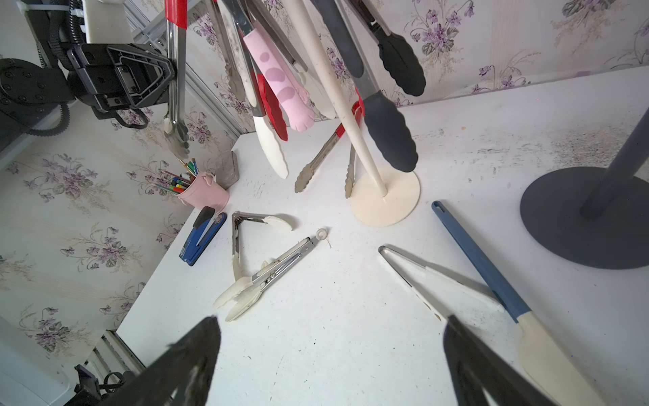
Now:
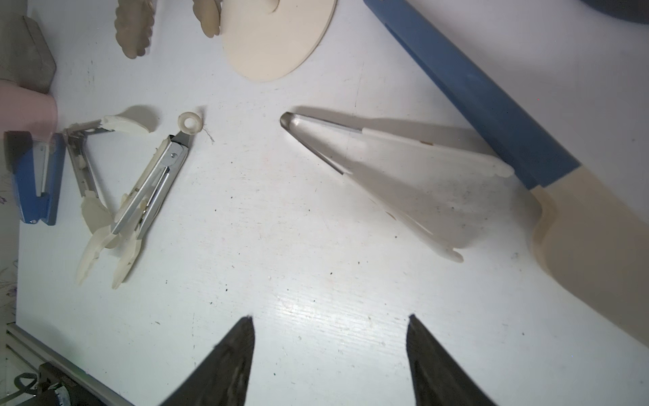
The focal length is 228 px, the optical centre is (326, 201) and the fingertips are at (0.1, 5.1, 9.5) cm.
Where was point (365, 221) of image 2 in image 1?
[421, 319]
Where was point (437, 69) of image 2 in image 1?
[466, 250]
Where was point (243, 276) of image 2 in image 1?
[329, 336]
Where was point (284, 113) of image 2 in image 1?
[381, 245]
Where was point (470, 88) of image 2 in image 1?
[482, 263]
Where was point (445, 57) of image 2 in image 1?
[470, 246]
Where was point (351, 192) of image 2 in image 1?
[413, 299]
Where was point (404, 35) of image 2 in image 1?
[451, 230]
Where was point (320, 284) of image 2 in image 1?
[385, 354]
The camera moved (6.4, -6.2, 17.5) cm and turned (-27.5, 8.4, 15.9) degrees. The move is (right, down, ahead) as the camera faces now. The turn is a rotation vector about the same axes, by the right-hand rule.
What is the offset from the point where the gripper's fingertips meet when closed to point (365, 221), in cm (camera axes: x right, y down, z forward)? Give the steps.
In image 1: (421, 319)
Lens distortion: small, but non-square pixels can throw off triangulation
Depth by eye ≈ 18.7 cm
Right of the camera = (x − centre x) × depth ÷ focal length = (365 − 326) × 18.7 ÷ 228 = 3.2 cm
Down from the camera = (y − centre y) × depth ÷ focal length = (221 − 201) × 18.7 ÷ 228 = 1.6 cm
From the fingertips = (right, down, depth) − fingertips = (3.2, 1.6, 18.7) − (0.1, 5.1, 9.5) = (3.1, -3.5, 9.2) cm
Between the fingers? no
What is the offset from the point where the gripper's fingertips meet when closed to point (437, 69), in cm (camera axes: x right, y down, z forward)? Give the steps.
In image 1: (466, 250)
Lens distortion: small, but non-square pixels can throw off triangulation
Depth by eye ≈ 14.9 cm
Right of the camera ≈ 7.2 cm
Down from the camera ≈ -8.0 cm
From the fingertips = (right, down, depth) − fingertips = (7.2, -8.0, 14.9) − (0.1, 5.1, 9.5) = (7.1, -13.1, 5.4) cm
Between the fingers? no
